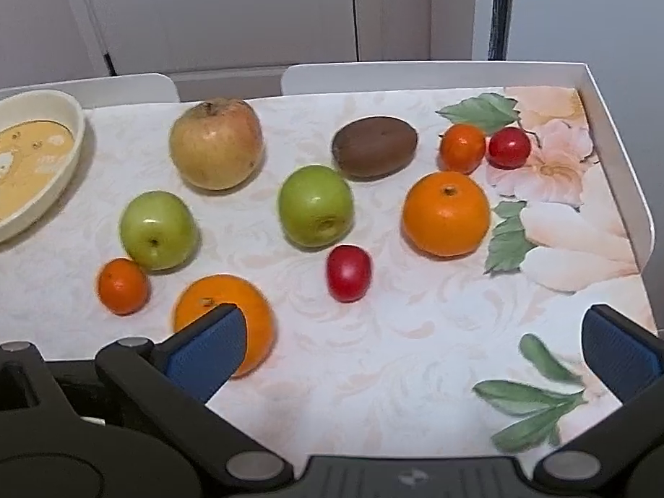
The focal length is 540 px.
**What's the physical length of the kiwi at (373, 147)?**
2.6 inches

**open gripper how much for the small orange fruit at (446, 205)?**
2.3 inches

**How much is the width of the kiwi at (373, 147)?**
1.8 inches

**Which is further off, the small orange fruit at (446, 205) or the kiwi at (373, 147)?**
the kiwi

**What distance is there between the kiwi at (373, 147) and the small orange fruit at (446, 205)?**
3.3 inches

